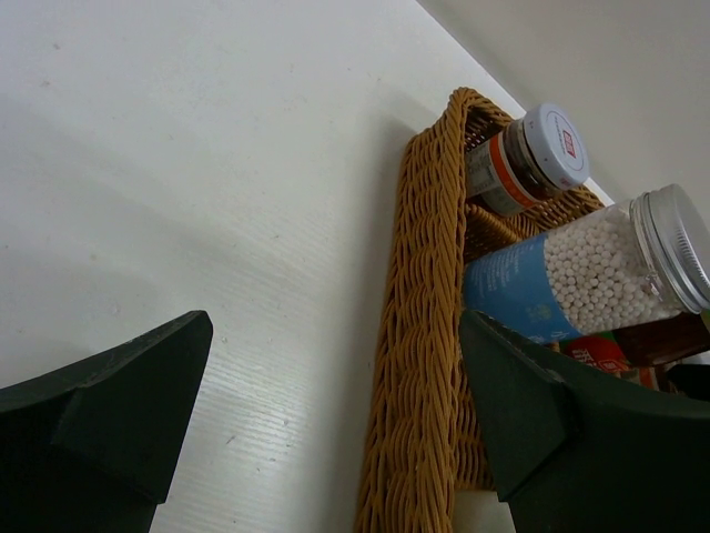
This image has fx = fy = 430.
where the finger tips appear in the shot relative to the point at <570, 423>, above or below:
Above.
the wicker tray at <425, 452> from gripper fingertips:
0.08 meters.
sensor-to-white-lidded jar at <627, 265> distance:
0.19 meters.
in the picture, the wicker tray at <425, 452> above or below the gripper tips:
Below.
